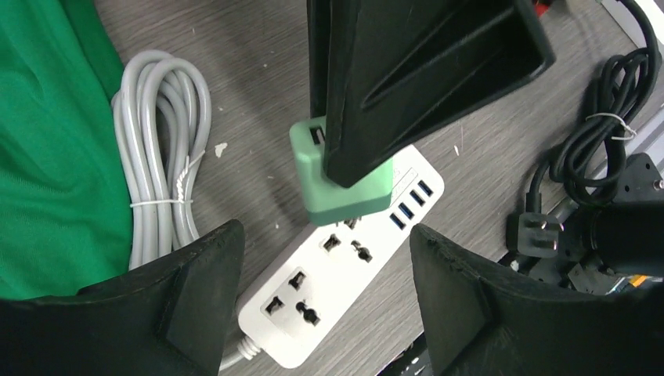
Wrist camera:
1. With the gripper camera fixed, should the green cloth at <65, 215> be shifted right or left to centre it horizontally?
right
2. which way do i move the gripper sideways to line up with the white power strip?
left
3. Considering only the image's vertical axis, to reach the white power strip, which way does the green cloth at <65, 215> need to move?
down
